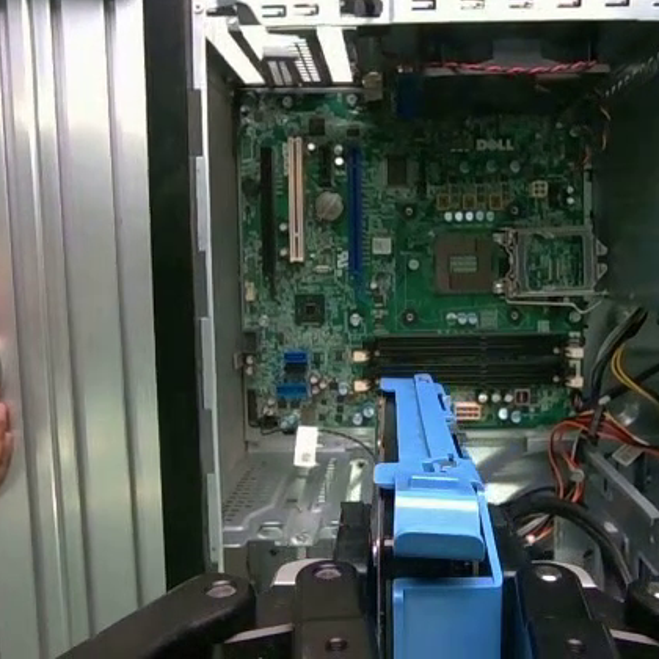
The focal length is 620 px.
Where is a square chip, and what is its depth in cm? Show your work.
Pixel: (462, 254)
Opposite edges: (435, 263), (493, 263)
Size in the image = 493 - 435 = 58 px
Actual size ≈ 4.1 cm
Distance from the camera = focal length * actual size / size in the image = 620 * 4.1 / 58 = 43.8 cm
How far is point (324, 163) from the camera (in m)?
0.431
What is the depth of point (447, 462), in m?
0.154
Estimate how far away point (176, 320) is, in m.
0.289
